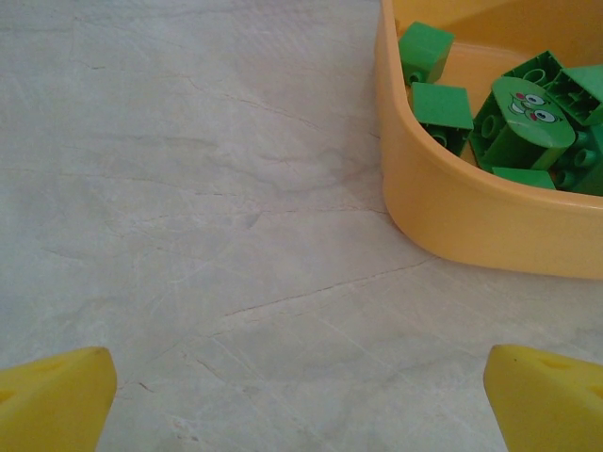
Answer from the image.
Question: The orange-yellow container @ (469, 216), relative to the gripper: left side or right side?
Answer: Going by the photo, right.

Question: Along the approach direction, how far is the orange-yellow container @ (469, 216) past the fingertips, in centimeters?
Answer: 6.2 cm from the fingertips.

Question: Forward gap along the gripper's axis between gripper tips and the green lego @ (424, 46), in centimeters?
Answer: Around 21.1 cm forward.

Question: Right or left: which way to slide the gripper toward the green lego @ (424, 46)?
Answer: My answer: right.

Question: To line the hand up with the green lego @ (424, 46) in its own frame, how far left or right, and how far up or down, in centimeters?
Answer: The gripper should go 8.7 cm right and 7.3 cm up.

